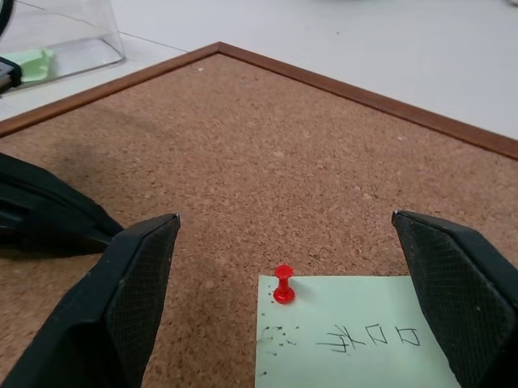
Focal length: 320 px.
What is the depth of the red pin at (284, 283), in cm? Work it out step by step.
True size ≈ 1.5 cm
Edges: (284, 263), (284, 304)
Size in pixels = 304 - 263 = 41 px
Distance from the camera = focal length · true size / size in pixels = 320 · 1.5 / 41 = 11.7 cm
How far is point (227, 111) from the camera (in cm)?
21.4
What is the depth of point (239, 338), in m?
0.106
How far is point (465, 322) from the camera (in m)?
0.069
